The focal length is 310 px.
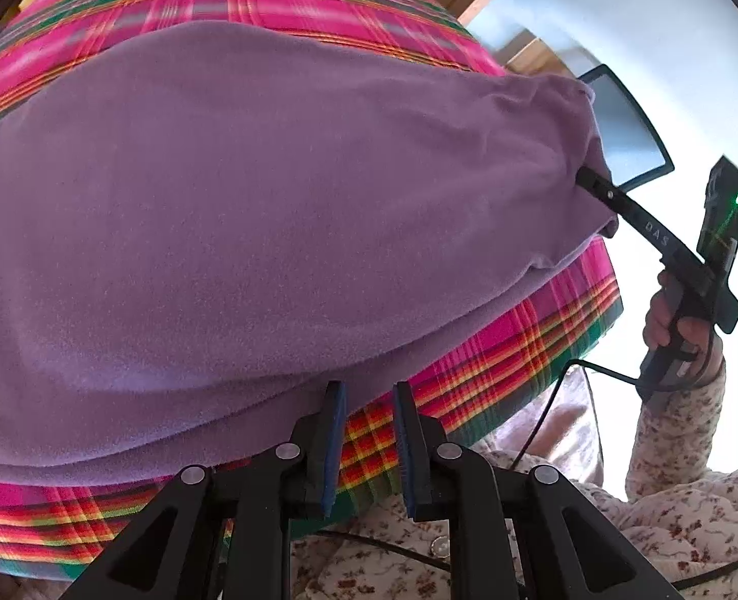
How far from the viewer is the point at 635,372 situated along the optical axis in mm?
892

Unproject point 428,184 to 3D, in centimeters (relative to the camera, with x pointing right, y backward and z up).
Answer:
(3.3, -16.7, 6.5)

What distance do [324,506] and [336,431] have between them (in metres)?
0.029

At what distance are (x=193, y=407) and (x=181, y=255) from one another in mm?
58

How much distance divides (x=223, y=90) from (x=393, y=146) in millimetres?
102

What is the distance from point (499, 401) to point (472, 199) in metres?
0.122

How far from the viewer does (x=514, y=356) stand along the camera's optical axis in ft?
0.598

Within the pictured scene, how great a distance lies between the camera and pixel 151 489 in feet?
0.271

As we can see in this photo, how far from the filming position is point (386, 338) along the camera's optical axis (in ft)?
0.451

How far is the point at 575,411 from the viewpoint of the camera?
491 millimetres

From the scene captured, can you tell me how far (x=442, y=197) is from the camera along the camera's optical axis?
0.548 feet

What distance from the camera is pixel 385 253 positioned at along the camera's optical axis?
146mm

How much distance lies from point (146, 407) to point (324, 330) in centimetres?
7.7

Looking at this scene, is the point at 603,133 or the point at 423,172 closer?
the point at 423,172

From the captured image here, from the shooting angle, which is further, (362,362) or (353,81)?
(353,81)

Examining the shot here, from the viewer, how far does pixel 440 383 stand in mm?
154

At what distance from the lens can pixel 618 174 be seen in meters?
0.727

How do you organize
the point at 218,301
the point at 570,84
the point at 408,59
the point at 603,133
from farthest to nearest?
the point at 603,133
the point at 408,59
the point at 570,84
the point at 218,301

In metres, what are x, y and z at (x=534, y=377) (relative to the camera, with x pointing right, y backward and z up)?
(0.112, -0.188, -0.052)

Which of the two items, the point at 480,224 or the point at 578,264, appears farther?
the point at 578,264

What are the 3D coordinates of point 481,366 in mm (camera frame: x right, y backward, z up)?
(64, -168, -37)

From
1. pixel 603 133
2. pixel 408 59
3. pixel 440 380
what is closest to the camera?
pixel 440 380

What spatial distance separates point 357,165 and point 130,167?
0.113 meters
